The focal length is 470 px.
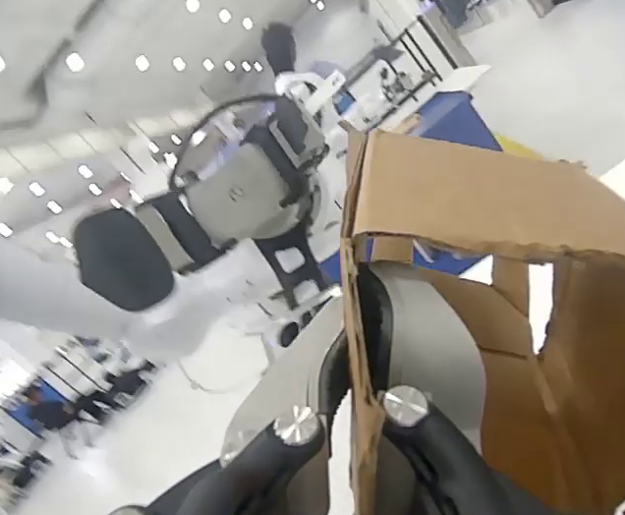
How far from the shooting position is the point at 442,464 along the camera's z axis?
75 millimetres

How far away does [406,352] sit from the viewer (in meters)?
0.101

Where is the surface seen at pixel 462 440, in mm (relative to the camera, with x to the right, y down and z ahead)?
(27, 32, 79)

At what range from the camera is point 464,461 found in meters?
0.075

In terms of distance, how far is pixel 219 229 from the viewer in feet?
0.926

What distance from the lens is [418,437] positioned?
0.263 feet

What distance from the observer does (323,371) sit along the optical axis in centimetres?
9.9

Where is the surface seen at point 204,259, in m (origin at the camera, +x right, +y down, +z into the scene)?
(-0.060, 0.001, 0.281)

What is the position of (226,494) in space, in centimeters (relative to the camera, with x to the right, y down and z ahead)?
(-1.3, 3.8, 7.3)

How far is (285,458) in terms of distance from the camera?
3.12 inches

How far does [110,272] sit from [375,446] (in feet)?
0.655

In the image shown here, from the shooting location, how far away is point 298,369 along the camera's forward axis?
0.101 metres

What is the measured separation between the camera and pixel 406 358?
3.94 inches
